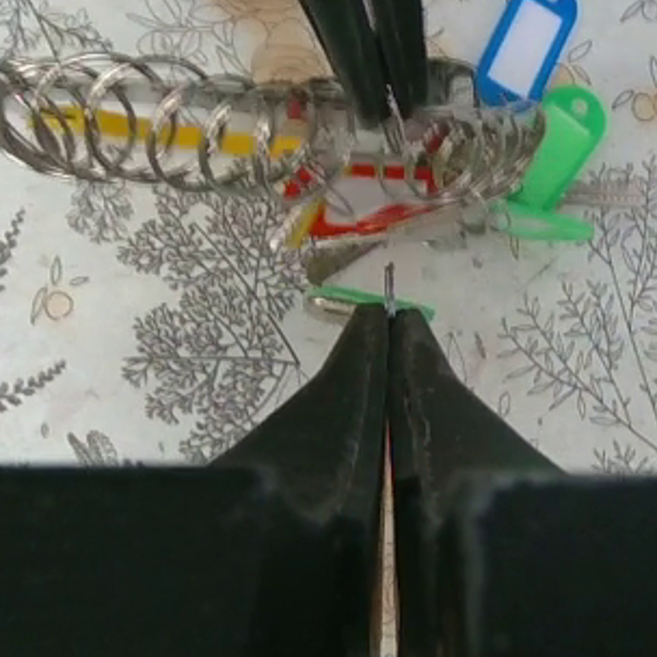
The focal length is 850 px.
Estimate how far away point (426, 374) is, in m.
0.11
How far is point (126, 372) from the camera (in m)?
0.23
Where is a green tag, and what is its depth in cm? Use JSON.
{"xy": [586, 122], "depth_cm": 25.8}
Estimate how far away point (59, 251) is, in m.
0.23
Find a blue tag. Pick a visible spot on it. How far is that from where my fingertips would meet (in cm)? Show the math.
Where the fingertips would meet: at (390, 329), depth ≈ 14.9 cm
Blue tag: at (539, 20), depth ≈ 26.5 cm
Forward = object depth - fingertip depth = 26.5 - 14.9 = 11.6 cm
Right of the fingertips ≈ 4.6 cm
Down from the fingertips ≈ -8.2 cm
Distance = sqrt(forward^2 + right^2 + down^2) = sqrt(11.6^2 + 4.6^2 + (-8.2)^2) = 14.9 cm
